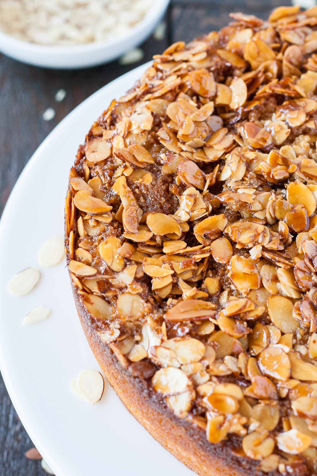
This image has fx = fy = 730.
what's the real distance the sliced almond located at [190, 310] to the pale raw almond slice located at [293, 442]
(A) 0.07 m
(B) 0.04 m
A
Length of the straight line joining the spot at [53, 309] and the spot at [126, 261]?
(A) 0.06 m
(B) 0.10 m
A
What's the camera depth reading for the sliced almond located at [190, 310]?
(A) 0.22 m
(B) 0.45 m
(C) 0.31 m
C
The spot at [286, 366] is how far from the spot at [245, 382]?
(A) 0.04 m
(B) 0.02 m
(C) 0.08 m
B
